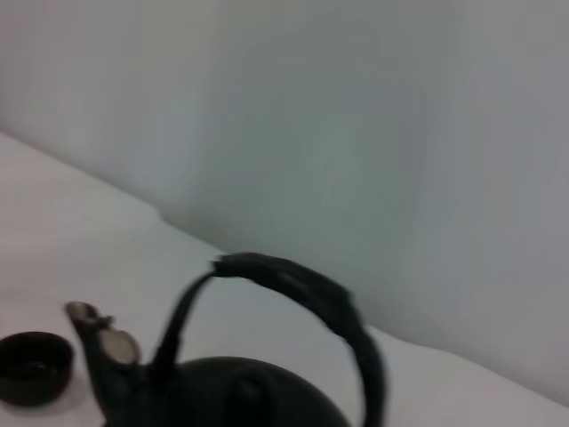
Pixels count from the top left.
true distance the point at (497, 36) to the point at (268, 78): 23.4 cm
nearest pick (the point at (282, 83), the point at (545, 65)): the point at (545, 65)
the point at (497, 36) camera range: 43.8 cm
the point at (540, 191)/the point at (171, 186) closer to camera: the point at (540, 191)
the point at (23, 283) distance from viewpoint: 47.1 cm
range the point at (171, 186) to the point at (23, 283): 25.0 cm
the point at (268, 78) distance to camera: 57.5 cm
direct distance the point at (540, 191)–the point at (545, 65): 9.9 cm
